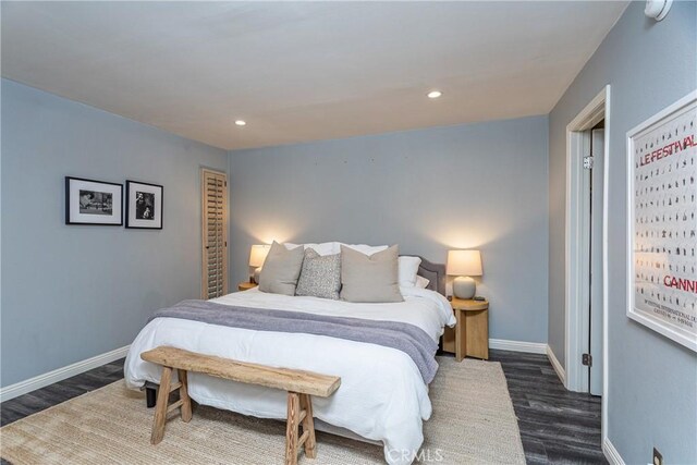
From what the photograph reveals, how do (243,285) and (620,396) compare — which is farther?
(243,285)

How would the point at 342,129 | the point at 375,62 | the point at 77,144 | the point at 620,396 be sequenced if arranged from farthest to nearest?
the point at 342,129
the point at 77,144
the point at 375,62
the point at 620,396

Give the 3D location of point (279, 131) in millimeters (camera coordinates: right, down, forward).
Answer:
(-796, -1166, 3801)

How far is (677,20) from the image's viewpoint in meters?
1.28

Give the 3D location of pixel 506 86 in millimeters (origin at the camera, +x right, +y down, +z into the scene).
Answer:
(1264, -1164, 2635)

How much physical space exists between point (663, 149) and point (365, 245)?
2746mm

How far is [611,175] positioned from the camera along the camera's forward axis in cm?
182

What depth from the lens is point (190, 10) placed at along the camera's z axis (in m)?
1.71

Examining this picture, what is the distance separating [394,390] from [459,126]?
2.93 metres

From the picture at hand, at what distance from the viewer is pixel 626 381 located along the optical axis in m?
1.66

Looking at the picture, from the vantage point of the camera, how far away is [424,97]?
9.34 feet

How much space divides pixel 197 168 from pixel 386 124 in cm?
244

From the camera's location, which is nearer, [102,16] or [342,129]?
[102,16]

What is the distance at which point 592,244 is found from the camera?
2521 millimetres

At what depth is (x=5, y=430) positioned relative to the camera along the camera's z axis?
2090 mm

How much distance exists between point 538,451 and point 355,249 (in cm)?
216

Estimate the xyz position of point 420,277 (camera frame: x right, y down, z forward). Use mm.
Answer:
(791, 488, 3607)

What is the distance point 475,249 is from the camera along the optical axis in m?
3.56

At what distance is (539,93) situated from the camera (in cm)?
276

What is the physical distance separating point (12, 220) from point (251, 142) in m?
2.44

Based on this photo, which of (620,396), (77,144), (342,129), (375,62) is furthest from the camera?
(342,129)

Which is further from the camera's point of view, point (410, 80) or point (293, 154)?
point (293, 154)

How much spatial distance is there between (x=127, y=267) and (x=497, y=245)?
3.84 metres
